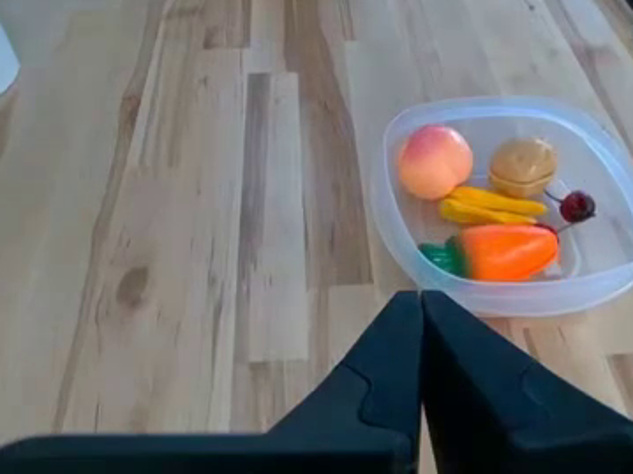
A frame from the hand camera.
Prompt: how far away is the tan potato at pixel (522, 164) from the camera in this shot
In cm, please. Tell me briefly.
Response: Approximately 38.8 cm.

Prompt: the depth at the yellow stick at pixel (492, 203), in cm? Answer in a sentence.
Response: I'd say 38.5 cm.

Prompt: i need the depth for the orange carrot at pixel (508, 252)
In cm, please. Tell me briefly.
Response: 35.4 cm, roughly.

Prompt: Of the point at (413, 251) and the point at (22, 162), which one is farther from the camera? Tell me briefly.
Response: the point at (22, 162)

